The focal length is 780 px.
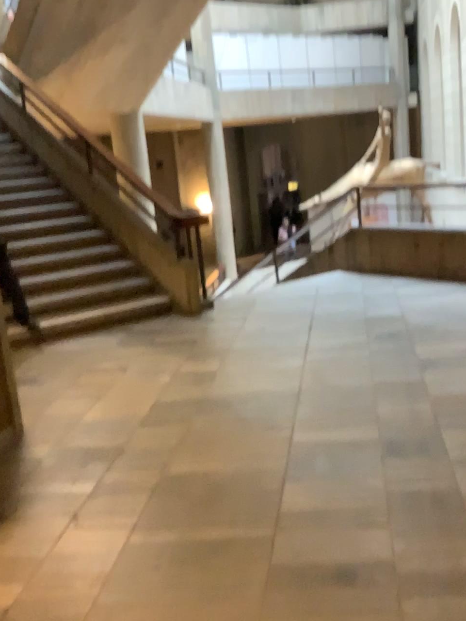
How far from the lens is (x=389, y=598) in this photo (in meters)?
2.60

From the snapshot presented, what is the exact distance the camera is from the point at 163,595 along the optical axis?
277cm

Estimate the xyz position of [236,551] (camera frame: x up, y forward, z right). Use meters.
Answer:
(-0.93, 3.02, 0.01)

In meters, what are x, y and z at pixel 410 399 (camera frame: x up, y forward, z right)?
(-0.52, 4.52, 1.04)

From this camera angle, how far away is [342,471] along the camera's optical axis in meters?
3.62

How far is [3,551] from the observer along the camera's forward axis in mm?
3206

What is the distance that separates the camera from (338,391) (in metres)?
4.79

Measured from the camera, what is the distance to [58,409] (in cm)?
486

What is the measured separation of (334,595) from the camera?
2656mm

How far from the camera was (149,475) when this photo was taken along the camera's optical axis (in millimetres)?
3815

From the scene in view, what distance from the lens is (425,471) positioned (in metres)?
3.52
